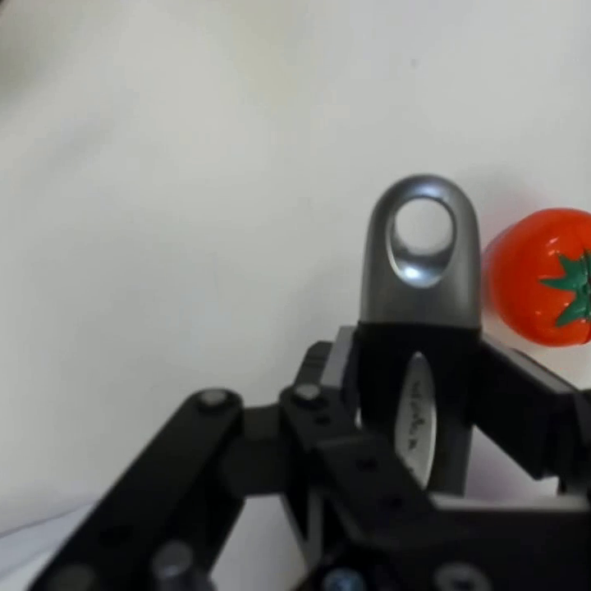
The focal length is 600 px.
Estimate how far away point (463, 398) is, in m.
0.149
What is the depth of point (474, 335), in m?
0.156
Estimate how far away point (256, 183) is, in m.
0.253
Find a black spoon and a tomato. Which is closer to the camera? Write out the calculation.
Black spoon: at (421, 300), depth ≈ 15.3 cm
Tomato: at (557, 277), depth ≈ 23.8 cm
Compare the depths: 15.3 < 23.8
Answer: black spoon
